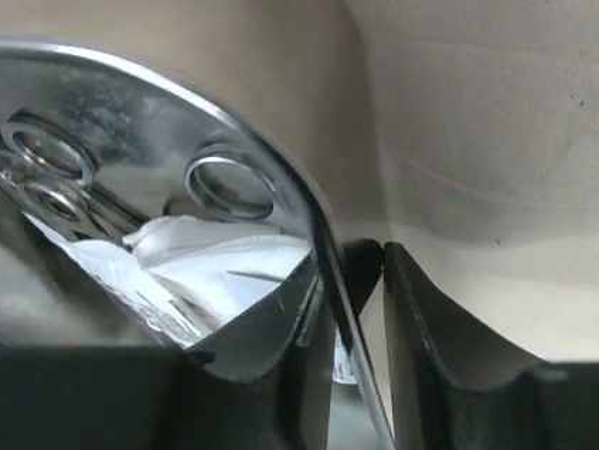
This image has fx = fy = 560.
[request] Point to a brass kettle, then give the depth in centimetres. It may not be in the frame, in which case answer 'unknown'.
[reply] unknown
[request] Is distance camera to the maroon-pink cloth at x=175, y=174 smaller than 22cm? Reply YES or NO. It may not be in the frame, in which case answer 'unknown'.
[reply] unknown
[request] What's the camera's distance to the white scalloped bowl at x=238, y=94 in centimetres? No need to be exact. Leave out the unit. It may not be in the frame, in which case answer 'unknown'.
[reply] unknown
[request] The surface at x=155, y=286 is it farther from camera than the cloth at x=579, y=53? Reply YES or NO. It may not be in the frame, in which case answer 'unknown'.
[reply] YES
